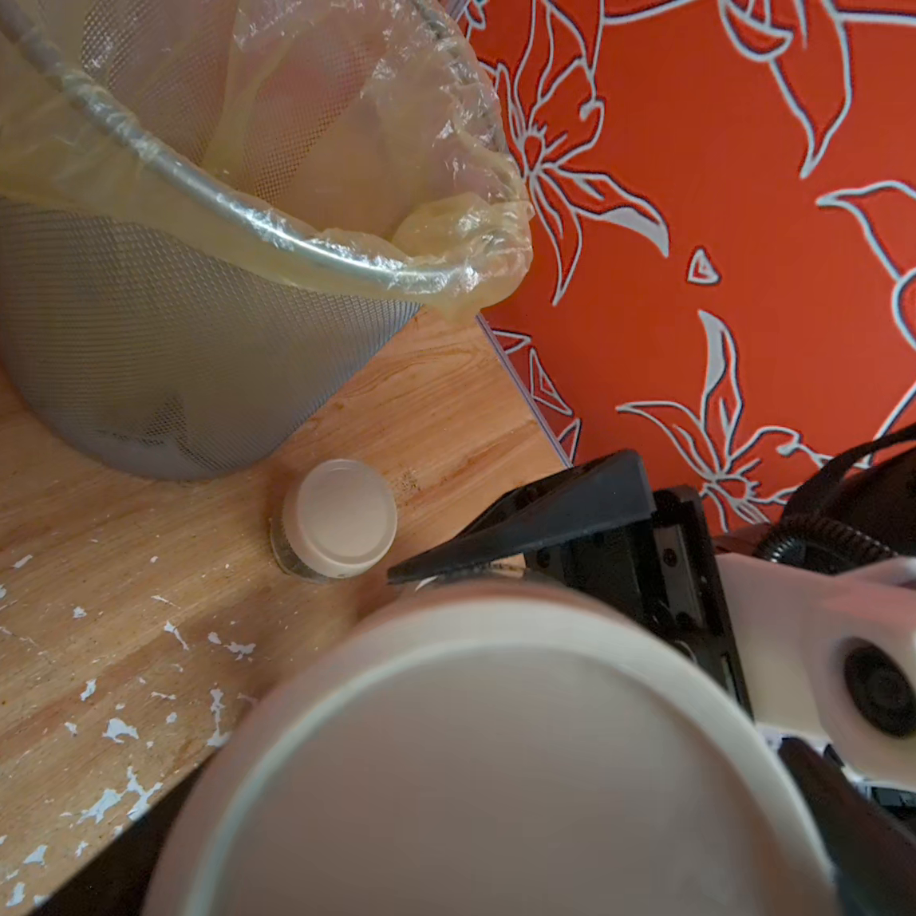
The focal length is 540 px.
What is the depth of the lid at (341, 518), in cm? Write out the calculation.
Real size ≈ 8.4 cm
Opposite edges: (301, 559), (382, 478)
Size in pixels = √((382 − 301)² + (559 − 478)²) = 115 px
Distance from the camera = focal length × real size / size in pixels = 540 × 8.4 / 115 = 39.4 cm
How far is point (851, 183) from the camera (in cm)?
53.0
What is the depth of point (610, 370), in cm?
74.6
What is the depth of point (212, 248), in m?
0.208
